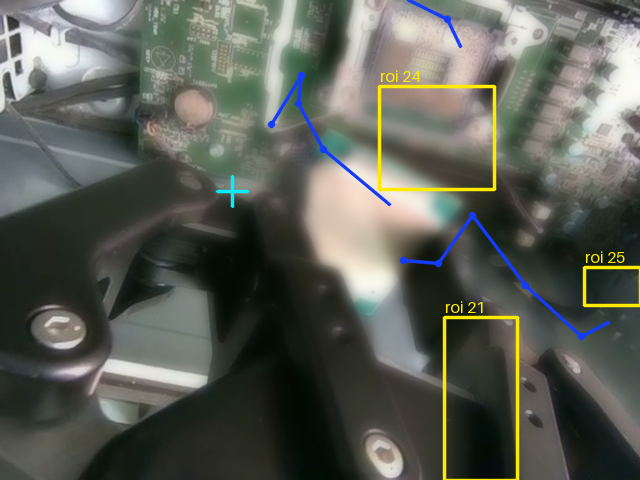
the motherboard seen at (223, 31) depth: 25 cm.
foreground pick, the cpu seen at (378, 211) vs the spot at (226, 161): The cpu seen at (378, 211).
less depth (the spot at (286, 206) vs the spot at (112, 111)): The spot at (286, 206).
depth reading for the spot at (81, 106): 29 cm.
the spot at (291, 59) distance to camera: 25 cm.
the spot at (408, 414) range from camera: 8 cm.
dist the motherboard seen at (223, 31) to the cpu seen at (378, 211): 16 cm.
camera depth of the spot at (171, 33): 25 cm.
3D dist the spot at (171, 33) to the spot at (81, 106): 8 cm.
